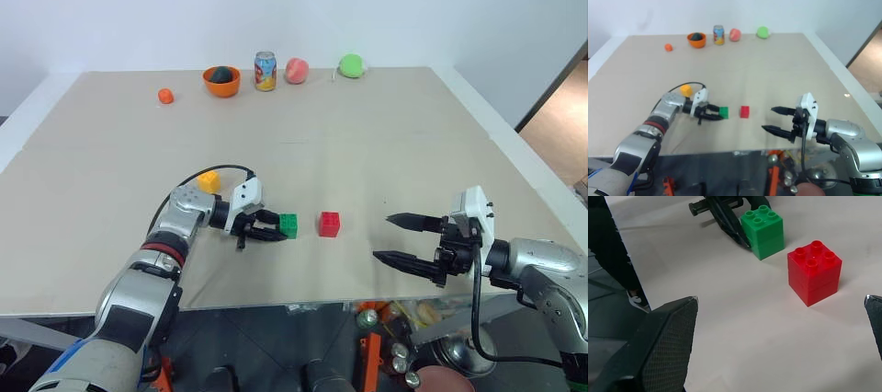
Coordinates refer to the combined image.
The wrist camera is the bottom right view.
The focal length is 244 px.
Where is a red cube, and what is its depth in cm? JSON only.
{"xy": [814, 271], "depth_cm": 17.9}
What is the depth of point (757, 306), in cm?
20.6
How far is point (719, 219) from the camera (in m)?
0.268
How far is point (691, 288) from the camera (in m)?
0.229
